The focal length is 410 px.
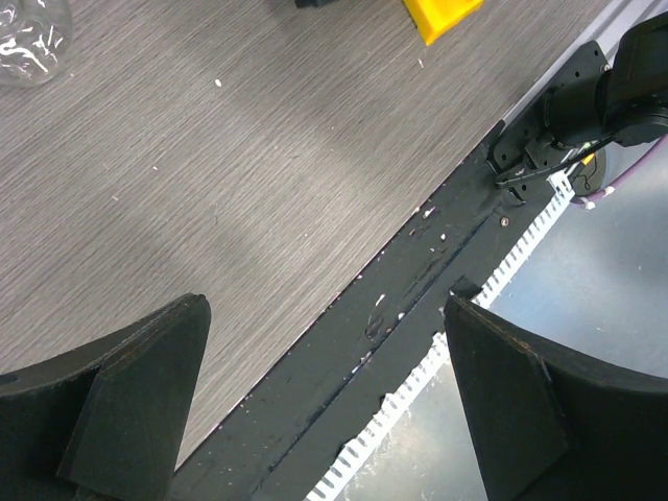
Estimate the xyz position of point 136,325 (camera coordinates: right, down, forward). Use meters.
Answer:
(-0.053, 0.019, 0.109)

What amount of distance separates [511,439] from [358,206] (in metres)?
0.277

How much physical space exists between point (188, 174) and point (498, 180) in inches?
11.55

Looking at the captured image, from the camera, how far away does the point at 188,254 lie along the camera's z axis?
30.7 centimetres

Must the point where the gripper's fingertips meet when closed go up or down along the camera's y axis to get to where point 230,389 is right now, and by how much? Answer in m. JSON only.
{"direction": "down", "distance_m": 0.090}

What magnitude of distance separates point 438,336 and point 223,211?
9.08 inches

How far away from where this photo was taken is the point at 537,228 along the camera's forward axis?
43.8 cm

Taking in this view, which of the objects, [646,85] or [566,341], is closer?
[646,85]

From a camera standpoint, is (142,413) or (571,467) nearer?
(571,467)

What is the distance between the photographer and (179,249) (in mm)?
304

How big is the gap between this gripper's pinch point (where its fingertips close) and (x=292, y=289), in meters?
0.193

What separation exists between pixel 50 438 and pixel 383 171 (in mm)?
331

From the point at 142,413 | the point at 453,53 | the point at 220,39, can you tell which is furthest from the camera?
the point at 453,53

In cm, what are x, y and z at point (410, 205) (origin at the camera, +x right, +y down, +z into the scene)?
(7.0, -4.4, 37.9)

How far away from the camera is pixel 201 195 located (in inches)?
12.15

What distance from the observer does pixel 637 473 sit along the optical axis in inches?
2.37

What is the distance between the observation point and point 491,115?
0.410 meters

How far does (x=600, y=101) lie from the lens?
1.202 feet

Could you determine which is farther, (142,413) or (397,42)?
(397,42)

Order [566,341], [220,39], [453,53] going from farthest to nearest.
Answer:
[566,341], [453,53], [220,39]

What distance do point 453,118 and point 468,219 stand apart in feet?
0.324

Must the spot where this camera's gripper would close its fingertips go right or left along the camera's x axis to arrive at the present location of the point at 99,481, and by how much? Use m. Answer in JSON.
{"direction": "left", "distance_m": 0.043}

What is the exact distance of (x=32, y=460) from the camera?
6.2cm

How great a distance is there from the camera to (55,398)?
6.6cm

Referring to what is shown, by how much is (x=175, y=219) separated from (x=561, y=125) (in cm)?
37.2

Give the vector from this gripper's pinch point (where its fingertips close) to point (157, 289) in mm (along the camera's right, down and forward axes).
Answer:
(-127, 9, 150)

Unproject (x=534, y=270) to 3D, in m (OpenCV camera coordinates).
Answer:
(0.216, 0.020, 0.441)
